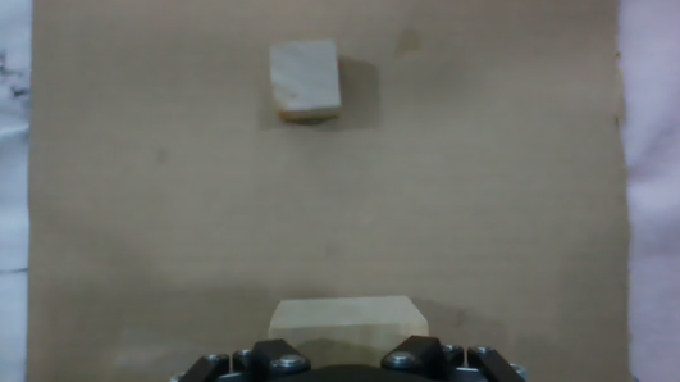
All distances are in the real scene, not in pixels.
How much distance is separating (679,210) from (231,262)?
223 millimetres

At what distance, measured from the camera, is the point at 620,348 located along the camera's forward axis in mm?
282

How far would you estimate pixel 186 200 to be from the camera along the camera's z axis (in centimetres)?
28.5

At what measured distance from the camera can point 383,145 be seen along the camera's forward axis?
28.4 centimetres

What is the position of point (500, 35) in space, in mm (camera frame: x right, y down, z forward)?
(80, -77, 285)

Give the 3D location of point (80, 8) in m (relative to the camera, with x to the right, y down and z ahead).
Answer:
(-0.128, -0.090, 0.289)

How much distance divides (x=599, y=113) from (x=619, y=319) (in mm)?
102

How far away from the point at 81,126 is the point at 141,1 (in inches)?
2.67

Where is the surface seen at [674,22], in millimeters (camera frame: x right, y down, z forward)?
(167, -84, 285)

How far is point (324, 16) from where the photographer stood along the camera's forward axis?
0.938 feet

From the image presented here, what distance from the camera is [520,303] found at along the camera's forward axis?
0.282m

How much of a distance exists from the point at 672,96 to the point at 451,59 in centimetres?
11.2

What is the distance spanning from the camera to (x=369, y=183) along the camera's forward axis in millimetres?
284

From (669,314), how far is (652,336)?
0.014 metres

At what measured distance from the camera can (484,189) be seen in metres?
0.283

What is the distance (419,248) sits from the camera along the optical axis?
0.283 meters

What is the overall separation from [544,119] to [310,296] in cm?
14.5

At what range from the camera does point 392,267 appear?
28.3 centimetres
